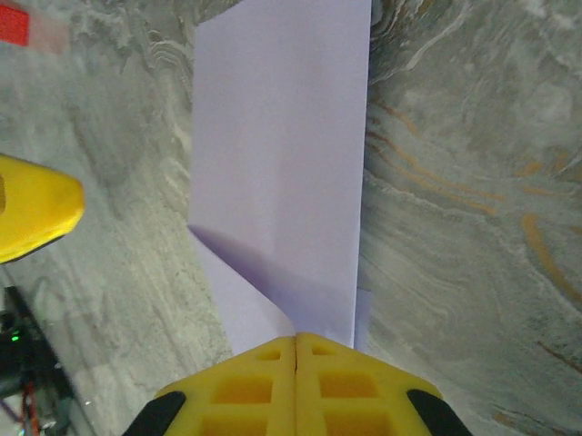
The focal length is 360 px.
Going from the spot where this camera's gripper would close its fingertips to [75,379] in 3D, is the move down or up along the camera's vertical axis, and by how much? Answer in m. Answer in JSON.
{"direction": "down", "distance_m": 0.099}

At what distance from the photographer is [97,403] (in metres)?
0.263

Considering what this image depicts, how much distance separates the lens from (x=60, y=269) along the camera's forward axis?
305 mm

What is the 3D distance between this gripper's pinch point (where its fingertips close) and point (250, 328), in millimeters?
54

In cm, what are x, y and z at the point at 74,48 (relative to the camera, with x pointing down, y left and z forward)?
(-12.6, 16.2, 26.0)

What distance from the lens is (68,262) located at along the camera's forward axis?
11.44 inches

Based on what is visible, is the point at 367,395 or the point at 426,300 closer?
the point at 367,395

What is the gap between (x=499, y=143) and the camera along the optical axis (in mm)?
85

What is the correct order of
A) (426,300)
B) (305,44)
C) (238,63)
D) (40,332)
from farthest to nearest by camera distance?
(40,332), (238,63), (305,44), (426,300)

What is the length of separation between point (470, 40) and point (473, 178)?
0.113 ft

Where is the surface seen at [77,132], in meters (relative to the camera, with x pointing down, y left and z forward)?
(-0.065, 0.160, 0.263)

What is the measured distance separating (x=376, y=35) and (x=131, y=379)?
23.4cm

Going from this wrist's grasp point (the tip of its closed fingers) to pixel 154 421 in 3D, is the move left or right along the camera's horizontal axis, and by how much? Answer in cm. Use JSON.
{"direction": "left", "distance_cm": 2.3}

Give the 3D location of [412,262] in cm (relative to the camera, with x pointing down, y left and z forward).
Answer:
(1.2, -3.4, 10.0)

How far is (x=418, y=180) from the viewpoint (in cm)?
9.8

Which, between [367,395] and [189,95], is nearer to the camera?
[367,395]

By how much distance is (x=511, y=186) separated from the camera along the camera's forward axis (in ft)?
0.274

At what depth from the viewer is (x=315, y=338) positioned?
0.087m

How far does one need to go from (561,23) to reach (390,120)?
4.2 cm

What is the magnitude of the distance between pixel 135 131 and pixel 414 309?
179mm

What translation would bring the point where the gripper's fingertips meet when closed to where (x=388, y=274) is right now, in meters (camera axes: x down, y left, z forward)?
(-0.019, -0.028, 0.012)

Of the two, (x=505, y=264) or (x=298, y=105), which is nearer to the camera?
(x=505, y=264)

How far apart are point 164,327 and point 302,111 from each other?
0.461 ft

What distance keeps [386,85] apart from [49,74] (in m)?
0.316

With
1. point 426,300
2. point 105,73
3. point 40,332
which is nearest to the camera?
point 426,300

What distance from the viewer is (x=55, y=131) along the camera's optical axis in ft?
0.975

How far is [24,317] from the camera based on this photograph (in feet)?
1.230
